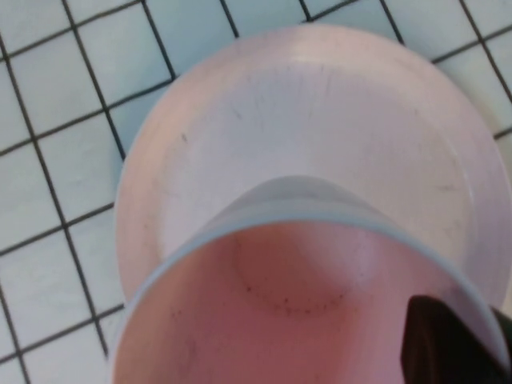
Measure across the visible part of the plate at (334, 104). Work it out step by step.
Real size: about 19.1 cm
Edges: (126, 160), (503, 167)
Size in the image = sqrt((503 - 126)^2 + (167 - 160)^2) = 377 px
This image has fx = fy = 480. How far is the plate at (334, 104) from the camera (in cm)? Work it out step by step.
Depth = focal length * real size / size in the image = 480 * 19.1 / 377 = 24.3 cm
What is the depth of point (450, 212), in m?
0.244
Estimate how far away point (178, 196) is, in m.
0.252
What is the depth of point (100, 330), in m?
0.249
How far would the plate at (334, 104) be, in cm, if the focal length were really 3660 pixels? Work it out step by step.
Depth = focal length * real size / size in the image = 3660 * 19.1 / 377 = 185.4 cm
